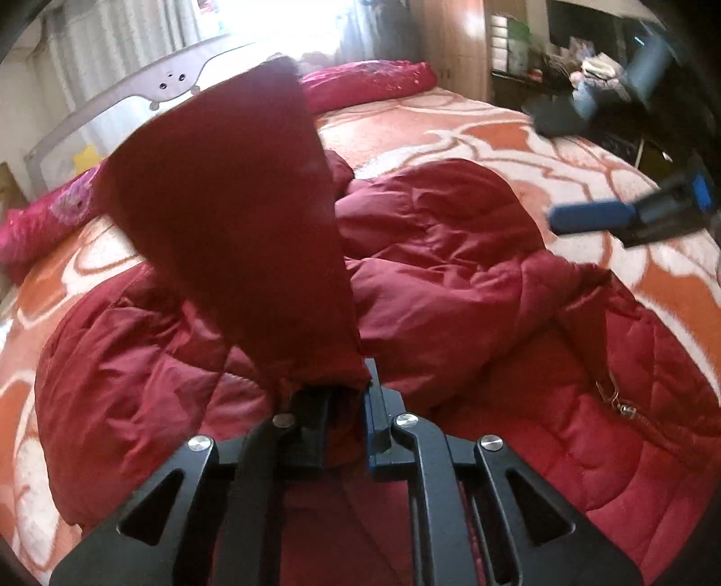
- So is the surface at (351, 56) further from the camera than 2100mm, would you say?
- no
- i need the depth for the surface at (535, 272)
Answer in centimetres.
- approximately 14cm
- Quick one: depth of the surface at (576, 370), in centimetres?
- approximately 12cm
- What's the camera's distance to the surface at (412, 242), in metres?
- approximately 0.18m
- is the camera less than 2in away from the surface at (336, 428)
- no
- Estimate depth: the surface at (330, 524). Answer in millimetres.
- approximately 90mm
